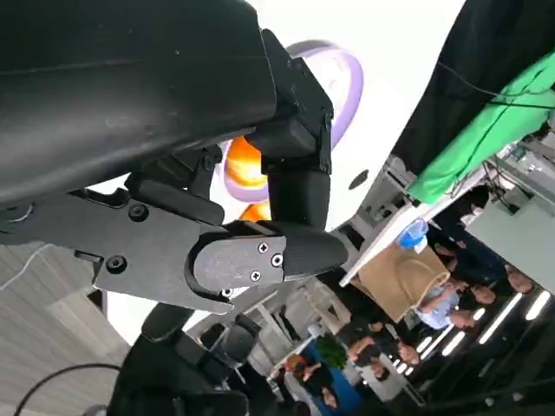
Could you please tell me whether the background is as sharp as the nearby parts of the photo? No, the background looks softer and less detailed than the nearby parts.
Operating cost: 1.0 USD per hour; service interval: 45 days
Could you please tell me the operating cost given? 1.0 USD per hour
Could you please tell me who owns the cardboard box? I can't tell from the photo.
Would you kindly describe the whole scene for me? A dark robot gripper fills much of the foreground, over a white surface with orange items and something with a pale purple rim. The view is tilted, and behind it is a busy indoor space with several people, a cardboard box, a green cloth and rows of bright lights.
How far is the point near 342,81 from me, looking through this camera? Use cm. 37 cm
